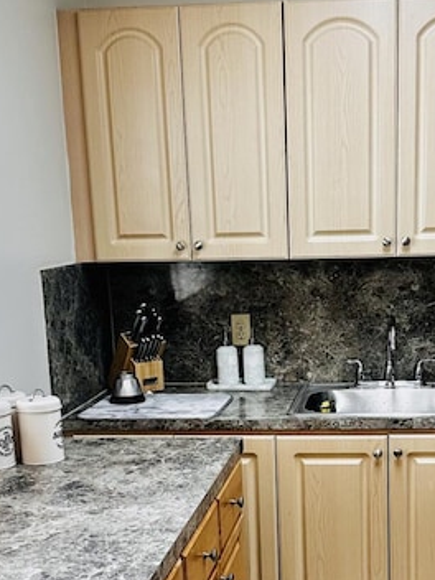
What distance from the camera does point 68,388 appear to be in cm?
308

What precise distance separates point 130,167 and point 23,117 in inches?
16.6

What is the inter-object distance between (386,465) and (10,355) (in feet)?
3.73

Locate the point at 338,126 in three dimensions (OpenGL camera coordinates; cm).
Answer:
(38, 50, -305)

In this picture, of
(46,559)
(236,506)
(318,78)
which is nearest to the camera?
(46,559)

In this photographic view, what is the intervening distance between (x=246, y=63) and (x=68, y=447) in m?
1.31

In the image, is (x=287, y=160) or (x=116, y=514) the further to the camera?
(x=287, y=160)

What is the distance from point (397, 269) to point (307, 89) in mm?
704

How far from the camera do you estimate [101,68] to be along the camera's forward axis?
125 inches

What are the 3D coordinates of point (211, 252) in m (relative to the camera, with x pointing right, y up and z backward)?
(-0.02, 0.11, -3.15)

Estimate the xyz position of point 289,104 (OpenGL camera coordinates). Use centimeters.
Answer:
(23, 56, -307)

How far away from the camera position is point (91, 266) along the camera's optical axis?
348 centimetres

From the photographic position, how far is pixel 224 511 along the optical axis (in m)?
2.33

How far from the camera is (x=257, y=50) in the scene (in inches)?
121

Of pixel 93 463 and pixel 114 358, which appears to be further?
pixel 114 358

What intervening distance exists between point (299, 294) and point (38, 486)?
1.45m

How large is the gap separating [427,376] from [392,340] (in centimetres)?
18

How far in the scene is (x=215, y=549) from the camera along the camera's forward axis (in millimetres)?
2186

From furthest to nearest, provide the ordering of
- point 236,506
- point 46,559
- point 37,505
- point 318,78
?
point 318,78, point 236,506, point 37,505, point 46,559

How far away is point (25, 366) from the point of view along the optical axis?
280cm

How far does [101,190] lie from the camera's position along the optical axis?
3.20 metres

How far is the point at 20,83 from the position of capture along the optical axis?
2863mm

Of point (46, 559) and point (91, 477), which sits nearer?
point (46, 559)
